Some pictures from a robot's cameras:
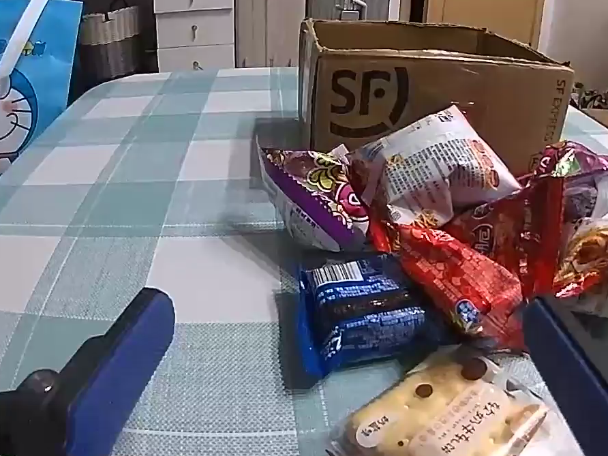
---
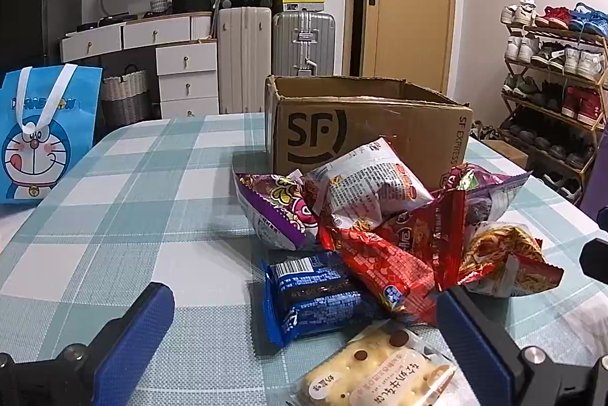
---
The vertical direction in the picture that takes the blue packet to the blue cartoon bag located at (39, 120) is up.
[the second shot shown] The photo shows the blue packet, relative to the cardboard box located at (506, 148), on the left.
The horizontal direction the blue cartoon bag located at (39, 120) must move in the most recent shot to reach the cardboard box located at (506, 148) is right.
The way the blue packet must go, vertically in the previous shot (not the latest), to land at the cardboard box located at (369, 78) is up.
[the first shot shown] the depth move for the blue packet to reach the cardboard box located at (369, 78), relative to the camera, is farther
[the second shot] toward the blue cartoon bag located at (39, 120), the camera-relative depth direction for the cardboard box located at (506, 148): closer
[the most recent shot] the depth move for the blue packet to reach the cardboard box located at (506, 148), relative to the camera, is farther
